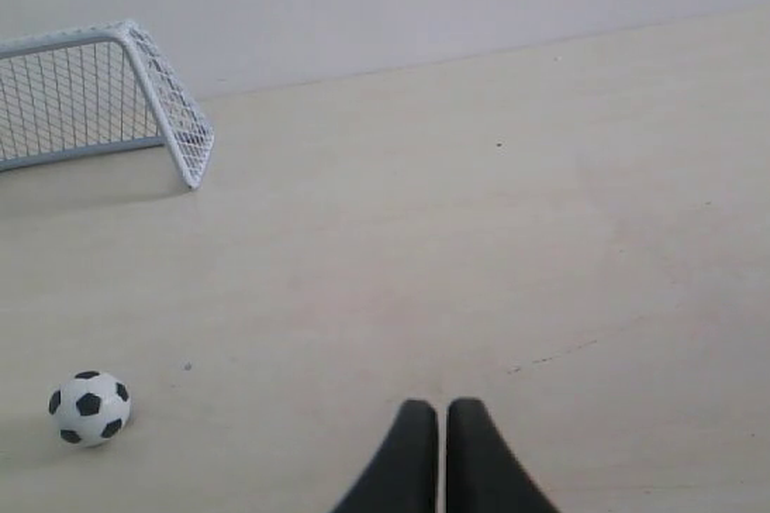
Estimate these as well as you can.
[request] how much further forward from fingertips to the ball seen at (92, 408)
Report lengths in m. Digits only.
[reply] 0.181
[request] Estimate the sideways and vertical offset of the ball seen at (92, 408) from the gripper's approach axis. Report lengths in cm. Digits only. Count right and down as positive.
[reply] [-16.3, 10.4]
